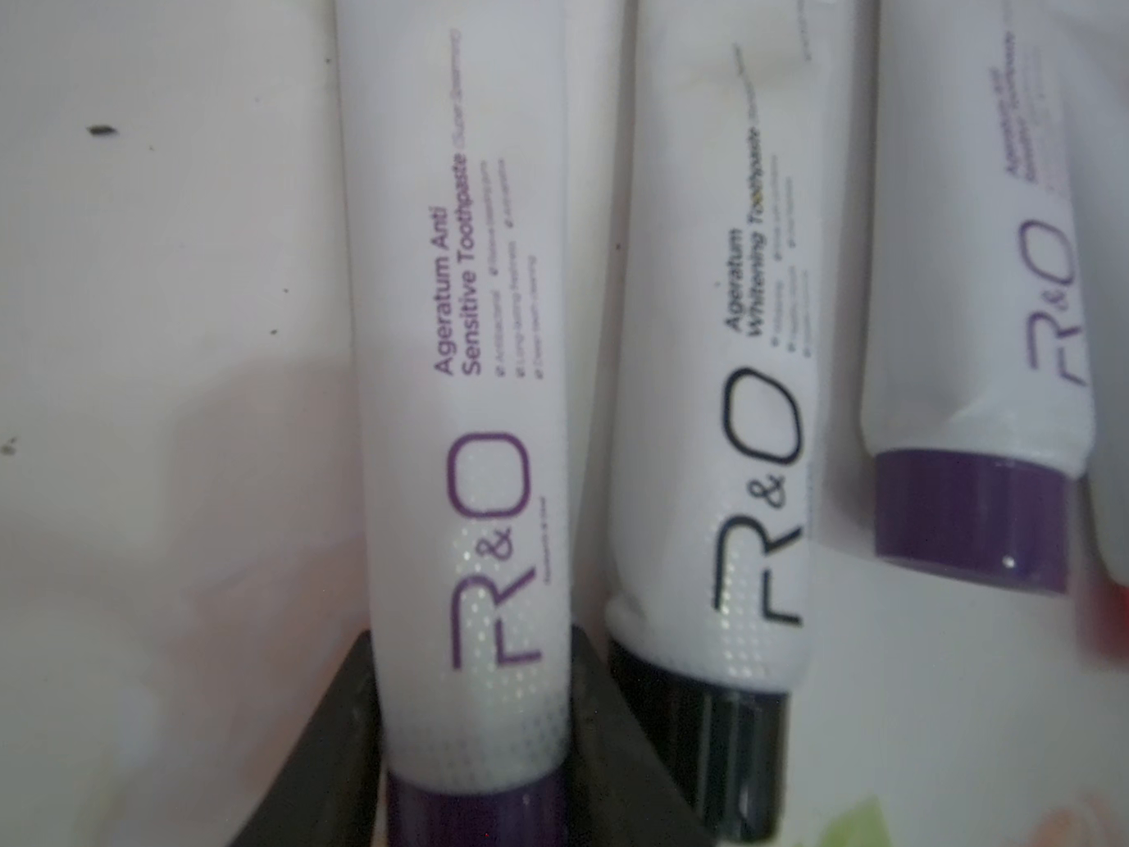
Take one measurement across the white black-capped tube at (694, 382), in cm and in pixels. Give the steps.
Physical span: about 3.3 cm
Edges: (617, 379), (819, 389)
Apparent span = sqrt((819 - 617)^2 + (389 - 379)^2) = 202 px
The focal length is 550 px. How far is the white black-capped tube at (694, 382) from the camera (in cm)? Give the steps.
Distance from the camera = focal length * physical span / apparent span = 550 * 3.3 / 202 = 9.0 cm
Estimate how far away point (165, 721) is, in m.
0.089
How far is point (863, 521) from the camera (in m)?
0.115
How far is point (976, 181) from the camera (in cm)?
10.6
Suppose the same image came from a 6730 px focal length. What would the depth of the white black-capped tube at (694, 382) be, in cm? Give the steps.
Distance from the camera = focal length * physical span / apparent span = 6730 * 3.3 / 202 = 109.9 cm
